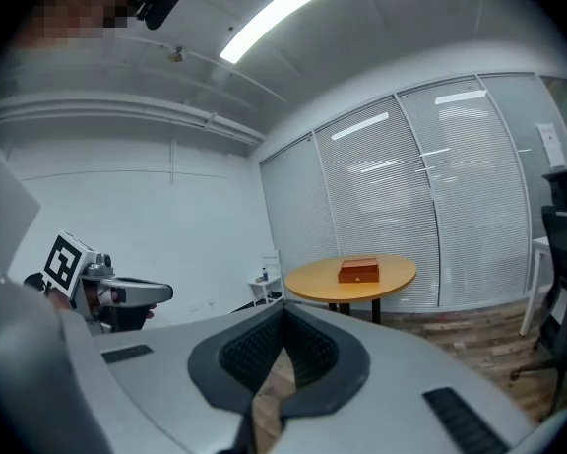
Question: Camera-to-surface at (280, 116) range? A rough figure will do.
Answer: ~2.1 meters

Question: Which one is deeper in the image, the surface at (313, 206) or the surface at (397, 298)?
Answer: The surface at (313, 206)

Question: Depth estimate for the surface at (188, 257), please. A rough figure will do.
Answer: ~1.7 meters

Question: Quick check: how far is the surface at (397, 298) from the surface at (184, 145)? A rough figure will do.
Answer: ~3.4 meters

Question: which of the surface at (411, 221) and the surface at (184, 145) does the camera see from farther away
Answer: The surface at (184, 145)

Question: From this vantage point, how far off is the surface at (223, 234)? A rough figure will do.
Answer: ~2.1 meters

